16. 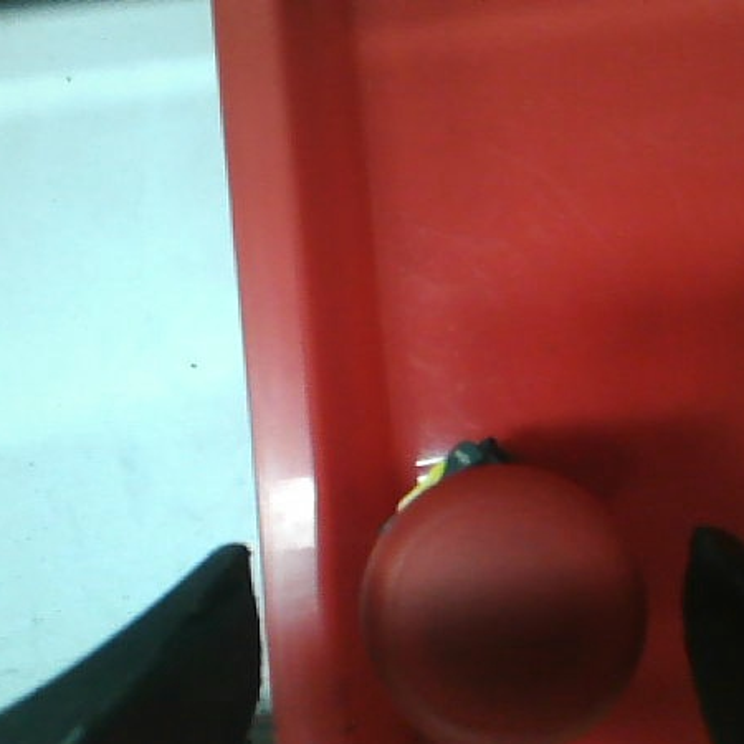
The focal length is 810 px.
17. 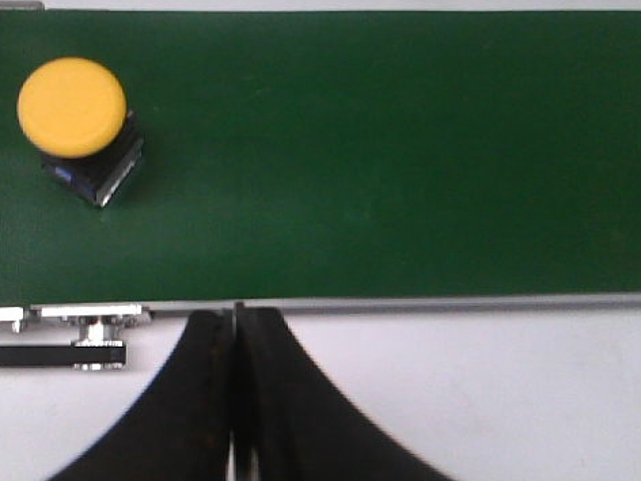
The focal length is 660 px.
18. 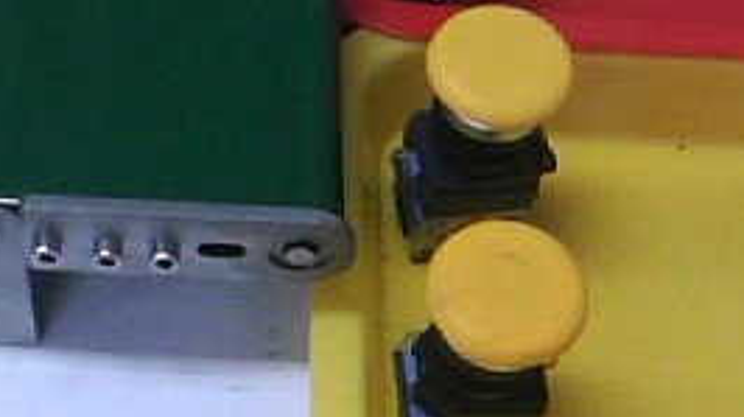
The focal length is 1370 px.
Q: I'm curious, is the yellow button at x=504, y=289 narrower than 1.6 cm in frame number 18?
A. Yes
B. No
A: B
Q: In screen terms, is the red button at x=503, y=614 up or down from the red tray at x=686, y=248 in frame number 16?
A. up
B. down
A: B
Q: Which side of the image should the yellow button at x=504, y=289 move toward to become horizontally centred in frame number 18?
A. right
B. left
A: B
